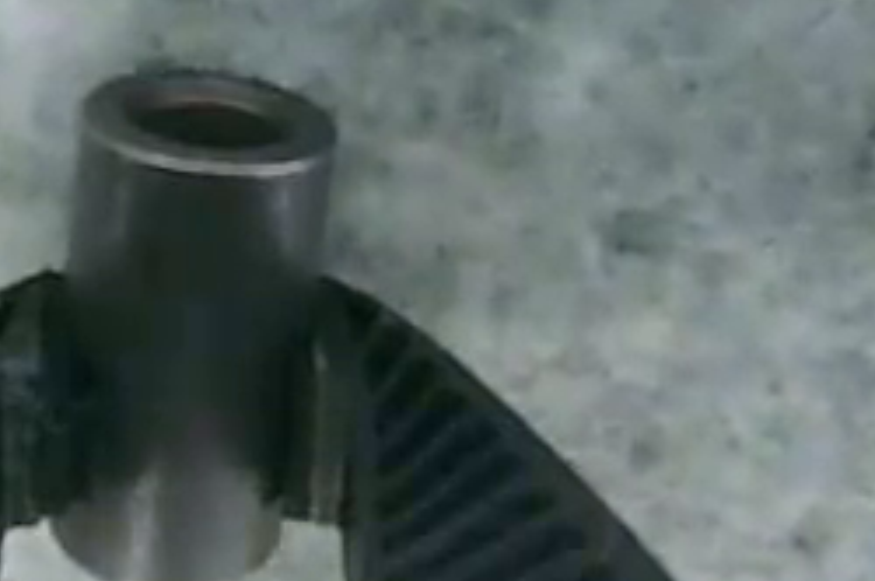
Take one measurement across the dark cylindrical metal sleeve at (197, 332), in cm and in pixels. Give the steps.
Real size: about 1.7 cm
Endpoints: (68, 319), (301, 343)
Apparent size = sqrt((301 - 68)^2 + (343 - 319)^2) = 234 px
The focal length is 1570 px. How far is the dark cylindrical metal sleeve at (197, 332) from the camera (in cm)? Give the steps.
Depth = focal length * real size / apparent size = 1570 * 1.7 / 234 = 11.4 cm
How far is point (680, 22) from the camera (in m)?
0.12
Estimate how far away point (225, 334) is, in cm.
11.1
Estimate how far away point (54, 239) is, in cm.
12.9
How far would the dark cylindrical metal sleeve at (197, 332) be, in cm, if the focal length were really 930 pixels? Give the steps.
Depth = focal length * real size / apparent size = 930 * 1.7 / 234 = 6.8 cm
